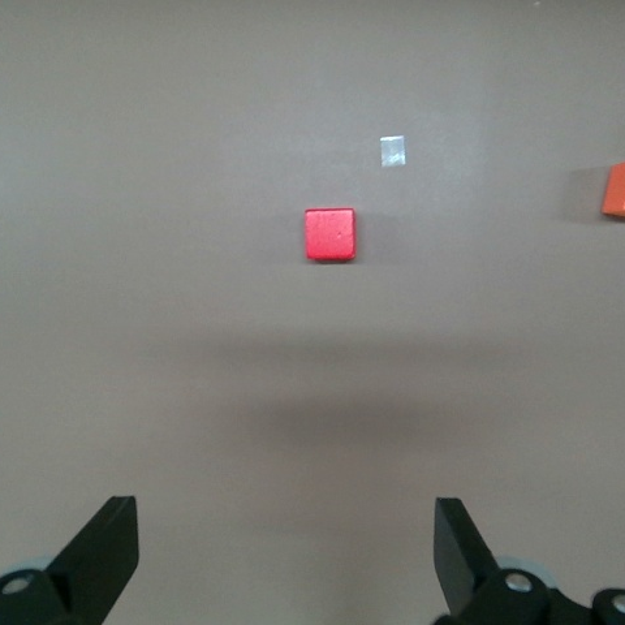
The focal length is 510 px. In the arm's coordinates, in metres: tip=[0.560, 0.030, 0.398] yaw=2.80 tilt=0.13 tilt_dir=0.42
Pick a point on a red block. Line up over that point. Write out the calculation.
Red block: pixel (328, 227)
Going straight down, the gripper lands at: (345, 309)
Offset right in the image ≈ -0.013 m
Offset up in the image ≈ 0.090 m
Image right, in the arm's axes = (cos(yaw), sin(yaw)) = (cos(2.80), sin(2.80)) = (-0.942, 0.335)
Image up, in the arm's axes = (-sin(yaw), cos(yaw)) = (-0.335, -0.942)
Move = offset right × image right + offset up × image up = -0.013 × (-0.942, 0.335) + 0.090 × (-0.335, -0.942) = (-0.018, -0.089) m
New position = tip + move = (0.560, 0.030) + (-0.018, -0.089) = (0.542, -0.059) m
Distance to move = √((-0.018)² + (-0.089)²) = 0.091 m
Lined up to begin with (within 0.02 m)? 0.091 ≥ 0.02, so no
